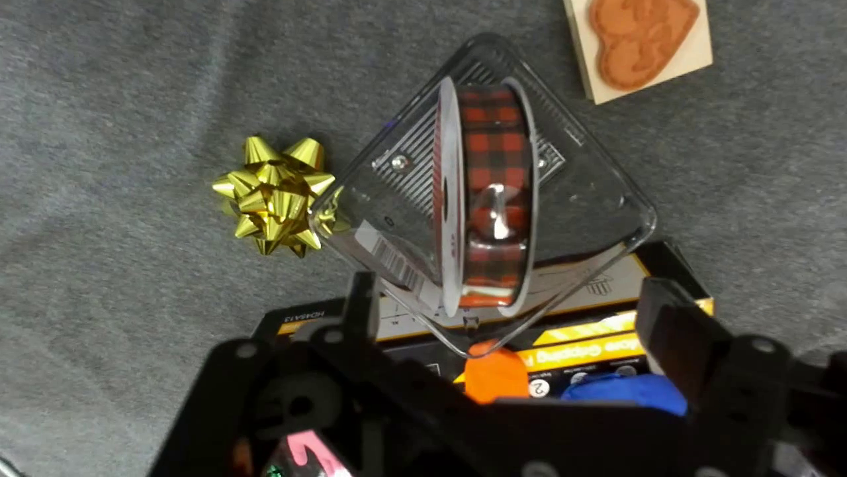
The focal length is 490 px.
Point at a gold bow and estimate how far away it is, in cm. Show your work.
Position in the image: (274, 195)
Opposite edges: (215, 190), (315, 198)
Span in pixels = √((315 − 215)² + (198 − 190)²) = 100 px
Physical span ≈ 5.1 cm
Distance = focal length × physical span / span in pixels = 490 × 5.1 / 100 = 25.0 cm
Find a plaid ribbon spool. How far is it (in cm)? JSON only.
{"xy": [497, 146], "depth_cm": 15.6}
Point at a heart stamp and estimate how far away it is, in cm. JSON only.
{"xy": [641, 40], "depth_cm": 20.4}
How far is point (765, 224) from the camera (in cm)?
26.7
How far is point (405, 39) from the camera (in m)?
0.228
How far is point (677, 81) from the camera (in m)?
0.235
